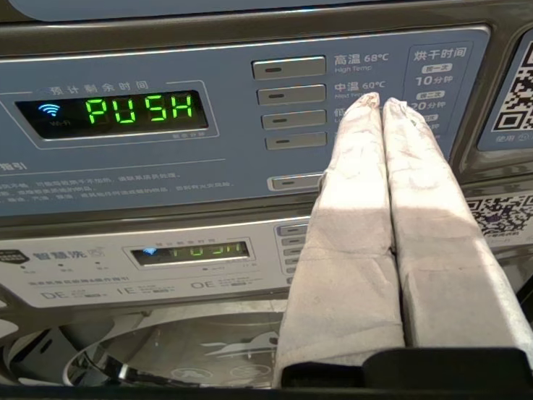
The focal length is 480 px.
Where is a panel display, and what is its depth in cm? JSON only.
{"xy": [158, 111], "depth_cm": 19.4}
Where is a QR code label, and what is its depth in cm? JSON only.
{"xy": [525, 218], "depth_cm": 34.2}
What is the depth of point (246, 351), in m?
0.573
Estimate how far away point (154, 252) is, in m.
0.296
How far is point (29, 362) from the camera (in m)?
0.510
